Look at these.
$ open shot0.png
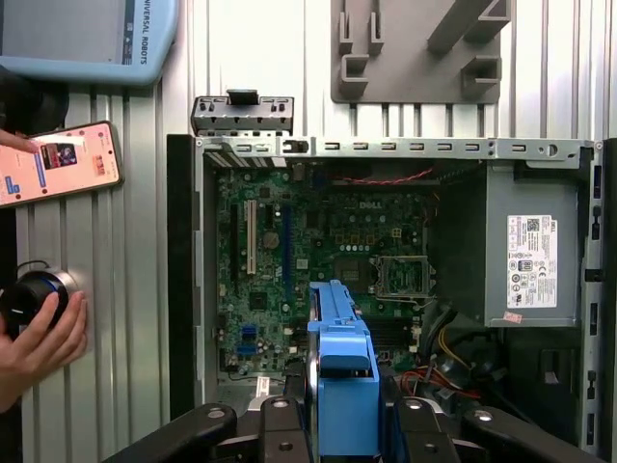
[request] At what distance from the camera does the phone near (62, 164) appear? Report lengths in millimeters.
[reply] About 454 millimetres.
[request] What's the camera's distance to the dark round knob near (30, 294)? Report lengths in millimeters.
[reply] Roughly 427 millimetres.
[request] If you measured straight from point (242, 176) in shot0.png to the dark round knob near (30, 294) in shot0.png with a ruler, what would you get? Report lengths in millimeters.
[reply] Roughly 274 millimetres in a straight line.
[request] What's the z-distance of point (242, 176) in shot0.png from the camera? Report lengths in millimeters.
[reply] 451 millimetres.
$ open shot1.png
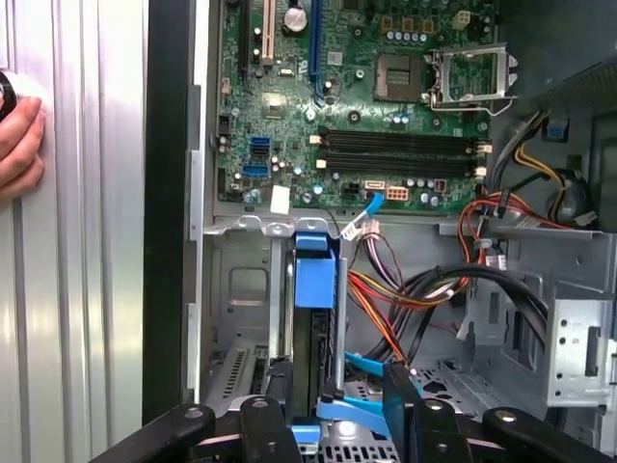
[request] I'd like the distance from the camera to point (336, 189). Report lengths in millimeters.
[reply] 352 millimetres, roughly.
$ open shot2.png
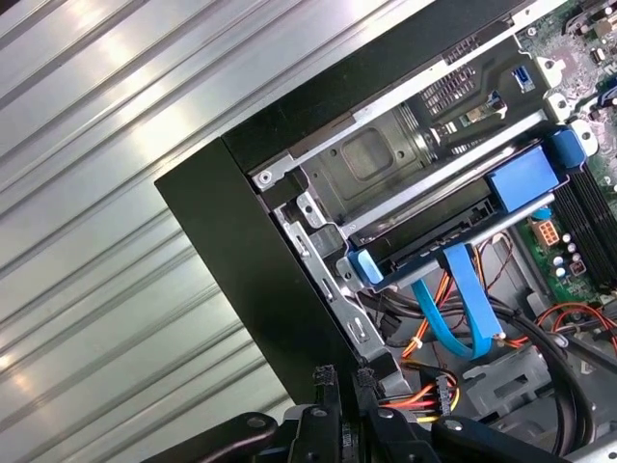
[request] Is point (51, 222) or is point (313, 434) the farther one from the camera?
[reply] It would be point (51, 222).
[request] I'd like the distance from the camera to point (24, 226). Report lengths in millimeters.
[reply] 347 millimetres.
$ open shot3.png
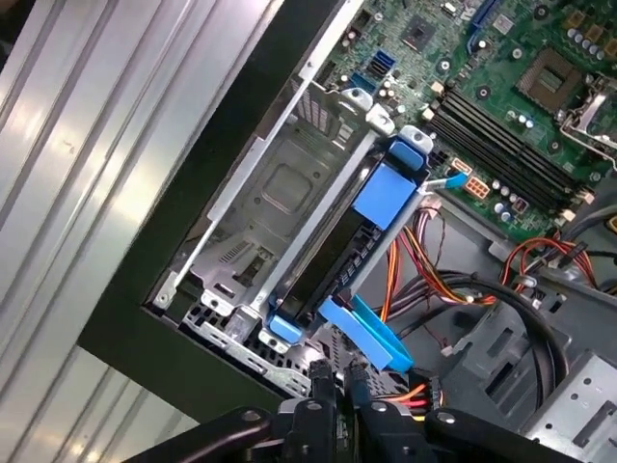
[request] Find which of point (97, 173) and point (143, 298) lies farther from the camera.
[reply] Point (97, 173) is more distant.
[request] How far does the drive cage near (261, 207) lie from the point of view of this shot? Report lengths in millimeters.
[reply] About 352 millimetres.
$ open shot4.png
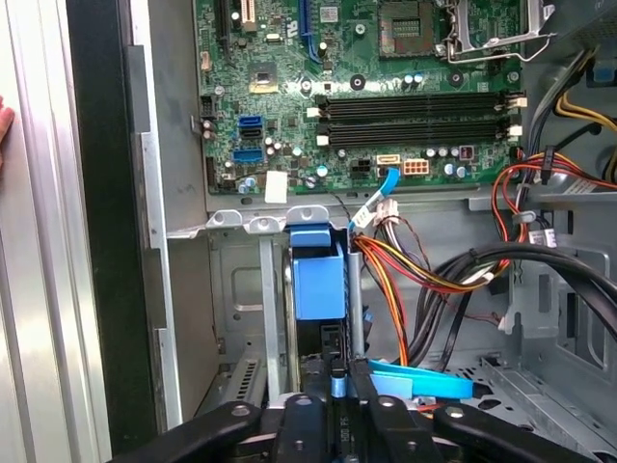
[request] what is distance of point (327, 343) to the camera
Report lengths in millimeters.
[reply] The depth is 170 millimetres.
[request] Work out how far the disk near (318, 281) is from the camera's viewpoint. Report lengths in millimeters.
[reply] 164 millimetres from the camera.
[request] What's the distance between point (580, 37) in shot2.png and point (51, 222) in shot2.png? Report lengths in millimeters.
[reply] roughly 482 millimetres
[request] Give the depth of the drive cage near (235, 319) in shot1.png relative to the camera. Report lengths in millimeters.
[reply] Depth: 369 millimetres.
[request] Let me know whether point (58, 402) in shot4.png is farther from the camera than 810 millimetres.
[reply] Nope
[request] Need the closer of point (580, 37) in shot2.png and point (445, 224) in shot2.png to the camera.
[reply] Point (445, 224) in shot2.png, it seems.
